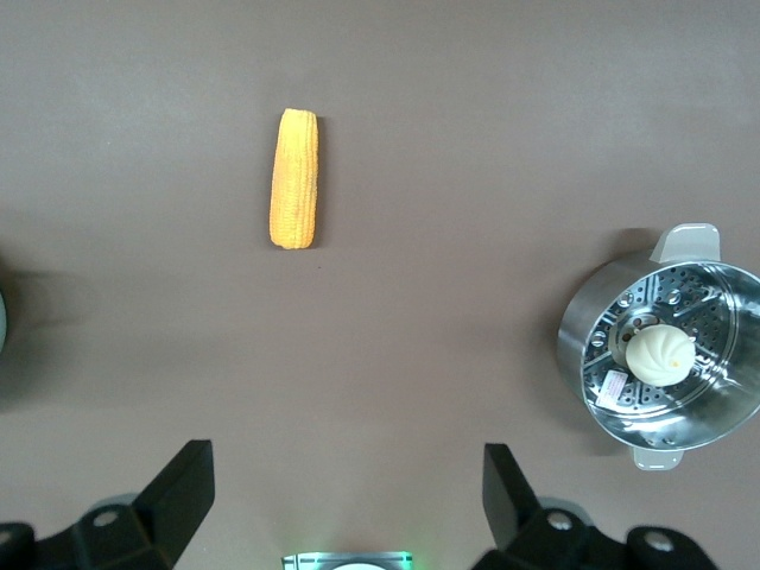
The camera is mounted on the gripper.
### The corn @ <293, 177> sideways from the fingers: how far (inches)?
left 3.3

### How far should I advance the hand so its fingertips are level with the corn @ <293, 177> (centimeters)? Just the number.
36.3

